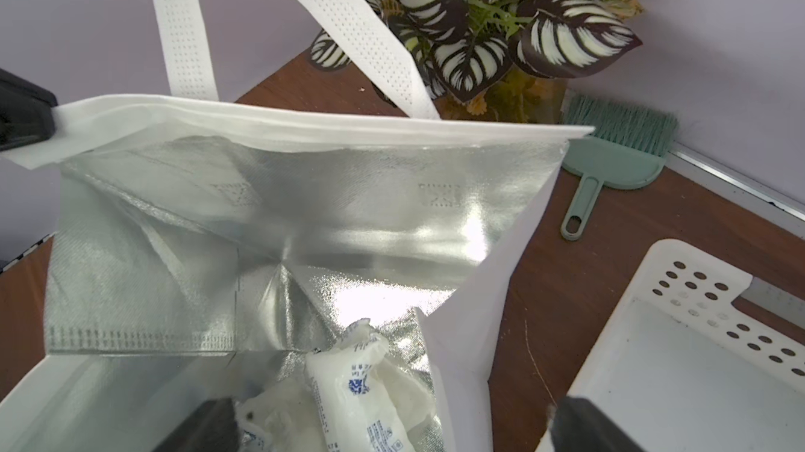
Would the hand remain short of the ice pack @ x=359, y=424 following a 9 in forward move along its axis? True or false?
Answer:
false
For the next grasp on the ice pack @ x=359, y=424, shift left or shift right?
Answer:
It's left for the ice pack @ x=359, y=424.
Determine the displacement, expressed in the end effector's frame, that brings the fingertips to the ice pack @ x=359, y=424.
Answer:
Shift 0.6 in left, 7.6 in down and 5.4 in forward.
